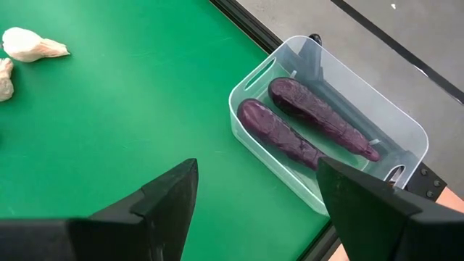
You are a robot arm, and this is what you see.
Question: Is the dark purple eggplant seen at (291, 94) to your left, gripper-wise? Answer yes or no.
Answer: no

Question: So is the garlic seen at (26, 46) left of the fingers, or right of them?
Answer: left

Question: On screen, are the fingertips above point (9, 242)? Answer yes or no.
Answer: yes

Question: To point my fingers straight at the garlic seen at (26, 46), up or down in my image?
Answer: up

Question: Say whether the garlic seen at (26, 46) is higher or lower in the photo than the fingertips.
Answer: higher

